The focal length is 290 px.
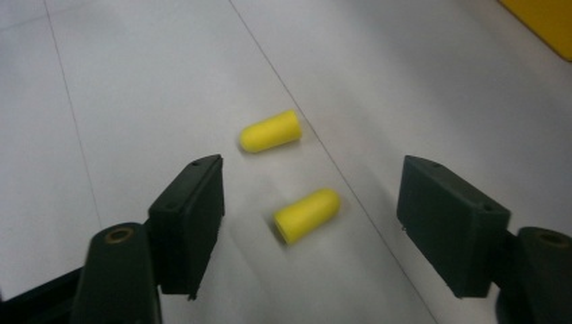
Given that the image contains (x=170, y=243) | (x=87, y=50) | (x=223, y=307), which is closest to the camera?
(x=170, y=243)

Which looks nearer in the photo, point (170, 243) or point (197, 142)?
point (170, 243)

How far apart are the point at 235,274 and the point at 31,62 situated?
147 millimetres

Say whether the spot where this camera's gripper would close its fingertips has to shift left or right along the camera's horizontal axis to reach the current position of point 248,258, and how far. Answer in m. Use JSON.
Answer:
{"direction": "left", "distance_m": 0.022}

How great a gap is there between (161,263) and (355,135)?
90 millimetres

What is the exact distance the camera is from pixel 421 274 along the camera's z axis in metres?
0.102

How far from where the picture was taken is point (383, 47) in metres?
0.144

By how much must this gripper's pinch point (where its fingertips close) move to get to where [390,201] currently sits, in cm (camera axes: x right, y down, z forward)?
(3.2, 0.7, 0.1)

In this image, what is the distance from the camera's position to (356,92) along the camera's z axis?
0.134m

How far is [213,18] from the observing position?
155 millimetres

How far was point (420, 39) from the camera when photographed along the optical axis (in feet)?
0.477

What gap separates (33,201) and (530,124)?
0.210 metres

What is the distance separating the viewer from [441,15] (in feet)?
0.498

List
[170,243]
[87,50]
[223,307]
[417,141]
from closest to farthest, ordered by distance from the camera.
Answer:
[170,243]
[223,307]
[417,141]
[87,50]

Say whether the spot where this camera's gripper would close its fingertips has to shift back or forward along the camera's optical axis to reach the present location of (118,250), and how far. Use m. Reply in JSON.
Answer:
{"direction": "back", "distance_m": 0.055}

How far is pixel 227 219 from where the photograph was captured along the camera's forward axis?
0.367 feet

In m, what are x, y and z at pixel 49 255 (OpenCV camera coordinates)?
(-0.088, 0.035, 0.109)

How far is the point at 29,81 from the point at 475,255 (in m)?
0.192

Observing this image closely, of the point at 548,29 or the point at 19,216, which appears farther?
the point at 548,29

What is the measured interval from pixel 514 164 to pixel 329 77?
0.085 m

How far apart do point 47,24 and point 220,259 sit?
15.8 centimetres

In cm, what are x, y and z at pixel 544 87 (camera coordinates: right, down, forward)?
(11.8, -3.4, 13.2)

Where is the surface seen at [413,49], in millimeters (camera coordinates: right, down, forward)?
(63, -56, 143)

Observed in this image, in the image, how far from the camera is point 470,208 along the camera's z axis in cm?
6.3

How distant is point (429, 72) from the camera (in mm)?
137

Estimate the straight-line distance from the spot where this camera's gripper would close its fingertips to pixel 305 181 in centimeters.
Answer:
0.5
